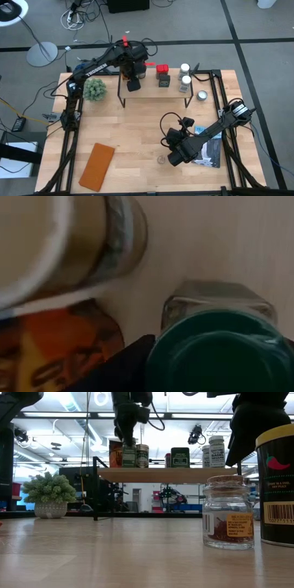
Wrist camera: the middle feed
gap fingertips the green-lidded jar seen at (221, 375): 0.032m
